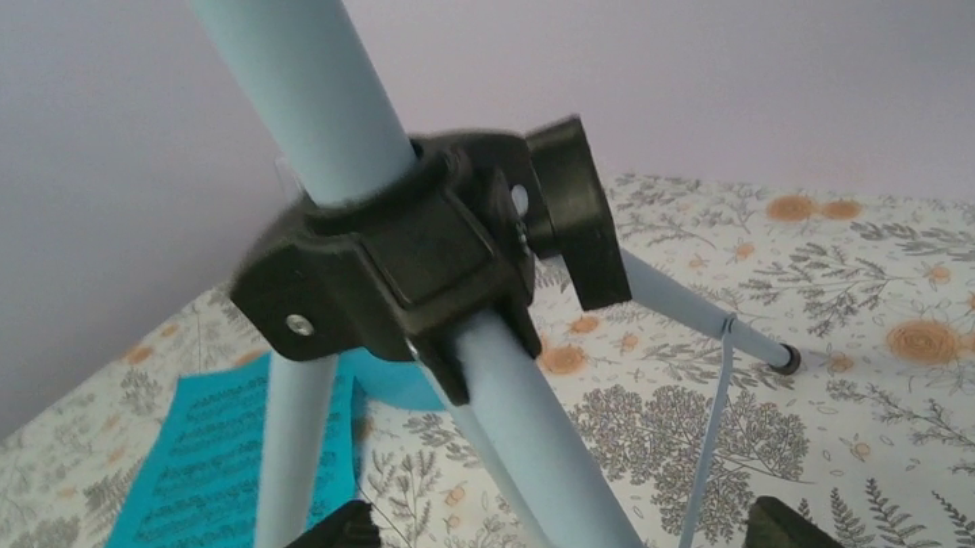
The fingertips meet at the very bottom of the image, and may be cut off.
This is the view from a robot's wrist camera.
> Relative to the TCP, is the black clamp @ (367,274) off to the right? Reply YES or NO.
NO.
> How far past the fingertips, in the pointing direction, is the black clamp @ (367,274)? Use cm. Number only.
1.0
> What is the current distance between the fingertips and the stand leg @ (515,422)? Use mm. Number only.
23
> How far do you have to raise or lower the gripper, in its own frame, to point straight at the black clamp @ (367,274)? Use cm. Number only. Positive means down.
-4.2
